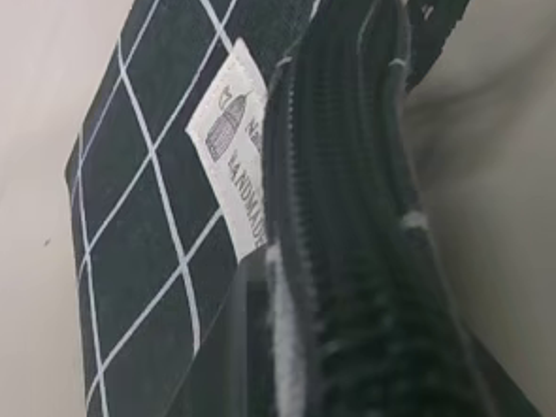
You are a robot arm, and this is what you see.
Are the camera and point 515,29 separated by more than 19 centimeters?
nope
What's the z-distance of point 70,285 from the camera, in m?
The estimated depth of point 70,285 from the camera is 0.215 meters.
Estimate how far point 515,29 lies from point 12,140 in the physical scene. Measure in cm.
Point 12,140 and point 515,29 are 25.1 centimeters apart.
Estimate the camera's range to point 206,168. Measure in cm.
In camera coordinates, point 206,168 has a depth of 16.4 centimeters.
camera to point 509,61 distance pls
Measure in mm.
The range from the camera to point 509,61 is 132 millimeters.
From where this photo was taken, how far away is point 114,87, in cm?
Point 114,87 has a depth from the camera of 24.2 centimeters.
